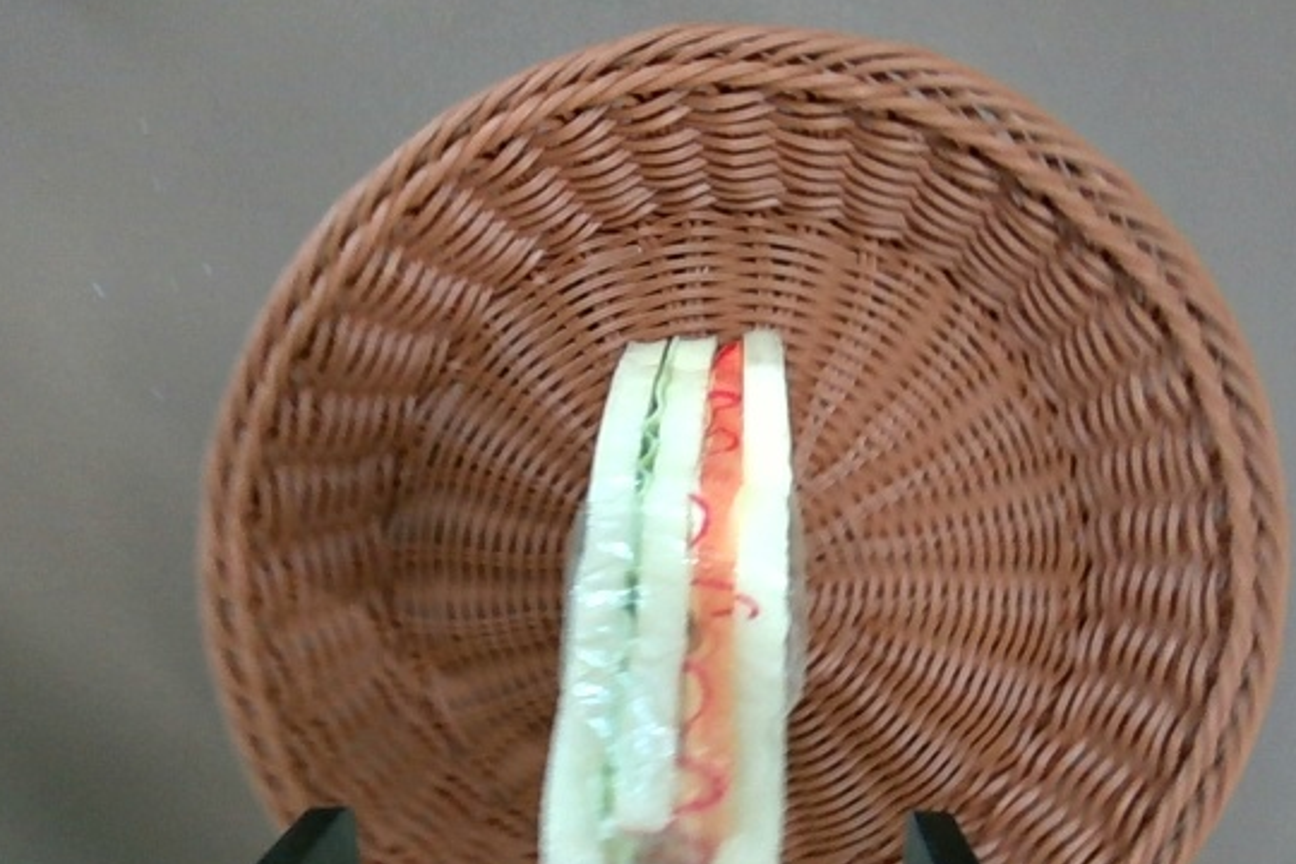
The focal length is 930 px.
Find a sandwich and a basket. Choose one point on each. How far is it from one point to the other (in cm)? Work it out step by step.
Sandwich: at (678, 632), depth ≈ 20.8 cm
Basket: at (1136, 418), depth ≈ 25.8 cm
Difference in the image plane ≈ 13.7 cm
Depth difference = 25.8 − 20.8 = 5.0 cm
Distance = √(difference in the image plane² + depth difference²) = √(13.7² + 5.0²) = 14.6 cm
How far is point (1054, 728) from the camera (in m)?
0.291
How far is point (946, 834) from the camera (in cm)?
13.6
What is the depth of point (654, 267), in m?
0.277
